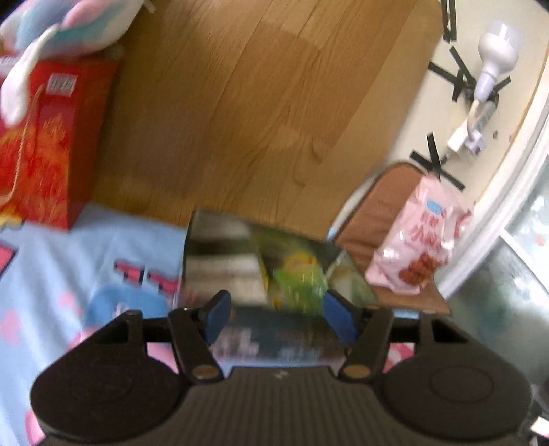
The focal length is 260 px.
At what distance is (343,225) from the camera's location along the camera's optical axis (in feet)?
1.56

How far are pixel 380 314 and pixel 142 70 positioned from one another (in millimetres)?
350

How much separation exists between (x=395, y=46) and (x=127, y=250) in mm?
452

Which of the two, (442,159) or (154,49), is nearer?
(154,49)

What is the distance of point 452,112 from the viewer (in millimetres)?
370

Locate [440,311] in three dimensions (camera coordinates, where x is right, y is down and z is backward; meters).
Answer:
(0.366, 0.172, -0.488)

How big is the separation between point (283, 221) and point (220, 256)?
0.640 ft

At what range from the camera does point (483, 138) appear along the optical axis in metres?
0.42

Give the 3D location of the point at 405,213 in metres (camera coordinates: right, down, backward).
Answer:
(0.220, -0.041, -0.417)

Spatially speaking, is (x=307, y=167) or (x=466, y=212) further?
(x=466, y=212)

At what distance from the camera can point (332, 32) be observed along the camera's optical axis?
0.810ft

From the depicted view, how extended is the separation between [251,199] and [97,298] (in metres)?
0.27

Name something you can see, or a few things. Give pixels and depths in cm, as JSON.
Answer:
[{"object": "cartoon-print sheet", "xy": [86, 261], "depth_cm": 21.5}, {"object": "dark open-topped box", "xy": [261, 274], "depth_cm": 26.9}]

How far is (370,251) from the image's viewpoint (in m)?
0.51

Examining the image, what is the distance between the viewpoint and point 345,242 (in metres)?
0.49

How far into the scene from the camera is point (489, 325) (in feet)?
1.54

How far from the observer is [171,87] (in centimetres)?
26.2

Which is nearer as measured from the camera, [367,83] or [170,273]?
[170,273]
